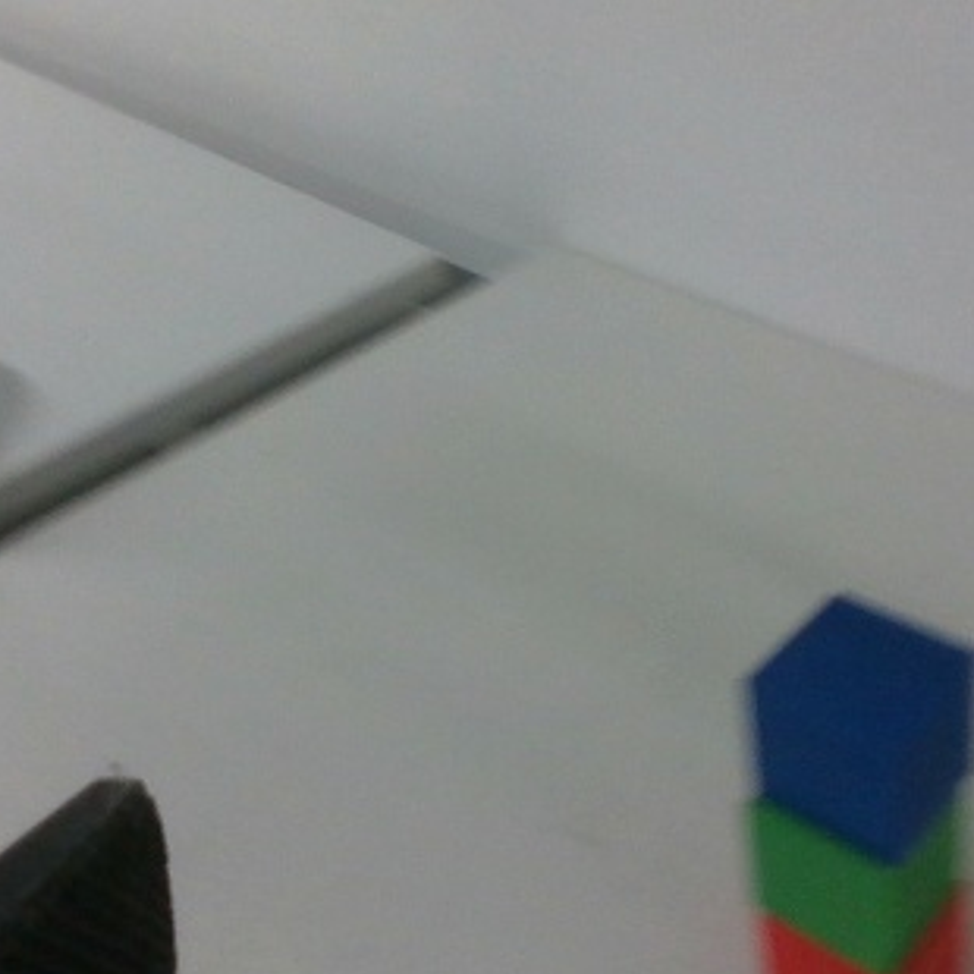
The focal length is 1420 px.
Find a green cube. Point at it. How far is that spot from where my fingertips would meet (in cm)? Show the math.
Where the fingertips would meet: at (591, 903), depth ≈ 11.9 cm
Green cube: at (862, 903), depth ≈ 43.2 cm
Forward = object depth − fingertip depth = 43.2 − 11.9 = 31.3 cm
Right of the fingertips ≈ 10.2 cm
Down from the fingertips ≈ 8.4 cm
Distance = √(forward² + right² + down²) = √(31.3² + 10.2² + 8.4²) = 34.0 cm
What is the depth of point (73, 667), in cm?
67.5
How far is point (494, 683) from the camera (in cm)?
63.9
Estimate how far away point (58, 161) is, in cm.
116.4
